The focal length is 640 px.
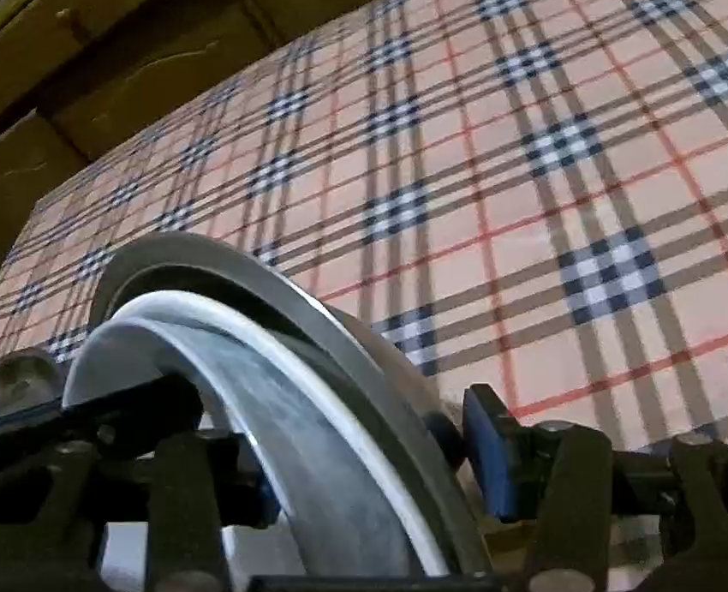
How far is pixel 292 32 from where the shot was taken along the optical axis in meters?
0.768

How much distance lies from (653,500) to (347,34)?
0.559 meters

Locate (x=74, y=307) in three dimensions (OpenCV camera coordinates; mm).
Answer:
(-247, 13, 505)

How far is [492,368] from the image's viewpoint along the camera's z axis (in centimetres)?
25.6

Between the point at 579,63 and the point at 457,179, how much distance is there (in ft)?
0.372

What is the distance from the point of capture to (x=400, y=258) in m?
0.330

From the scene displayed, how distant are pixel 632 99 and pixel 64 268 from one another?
20.11 inches

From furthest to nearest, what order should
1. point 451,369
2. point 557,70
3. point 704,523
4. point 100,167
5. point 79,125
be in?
point 79,125, point 100,167, point 557,70, point 451,369, point 704,523

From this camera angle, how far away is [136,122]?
88.3 cm

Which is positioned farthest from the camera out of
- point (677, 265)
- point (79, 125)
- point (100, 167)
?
point (79, 125)

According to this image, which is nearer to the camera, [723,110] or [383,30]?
[723,110]

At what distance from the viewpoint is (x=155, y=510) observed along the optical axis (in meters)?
0.073

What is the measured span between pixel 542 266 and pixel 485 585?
0.230 m

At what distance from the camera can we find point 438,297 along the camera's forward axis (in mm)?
297

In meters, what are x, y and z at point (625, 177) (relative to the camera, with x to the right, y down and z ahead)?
(0.124, -0.055, 0.281)

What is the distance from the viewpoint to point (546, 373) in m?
0.240

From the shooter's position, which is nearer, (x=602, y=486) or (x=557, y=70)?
(x=602, y=486)

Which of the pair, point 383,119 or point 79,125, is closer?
point 383,119

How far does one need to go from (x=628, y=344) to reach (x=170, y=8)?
74.5 centimetres

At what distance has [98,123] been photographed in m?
0.888

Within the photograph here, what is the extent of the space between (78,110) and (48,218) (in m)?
0.259

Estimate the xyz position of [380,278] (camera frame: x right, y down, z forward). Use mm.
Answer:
(9, -9, 327)

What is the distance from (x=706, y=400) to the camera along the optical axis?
196 mm
